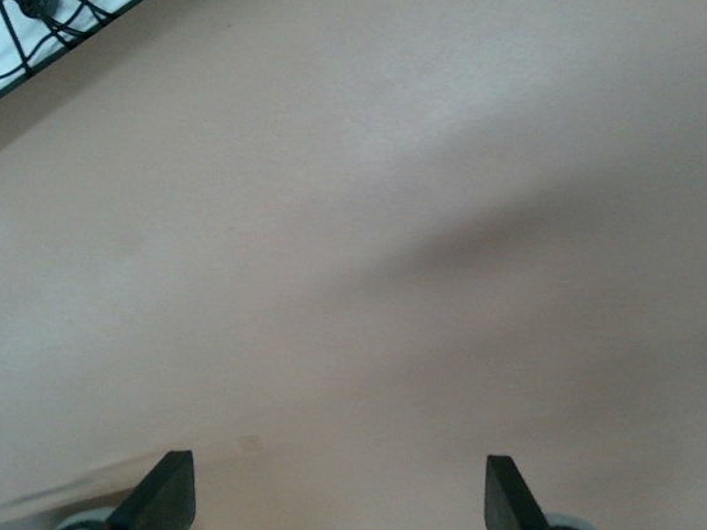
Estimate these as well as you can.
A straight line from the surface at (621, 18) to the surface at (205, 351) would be 523 mm long.
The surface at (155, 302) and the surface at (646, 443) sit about 553 mm from each other.
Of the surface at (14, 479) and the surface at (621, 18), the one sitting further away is the surface at (14, 479).
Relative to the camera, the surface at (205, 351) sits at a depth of 575 mm.
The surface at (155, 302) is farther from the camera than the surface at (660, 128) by 161 mm.
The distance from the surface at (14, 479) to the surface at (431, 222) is 695 mm.
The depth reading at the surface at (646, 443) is 488 mm.
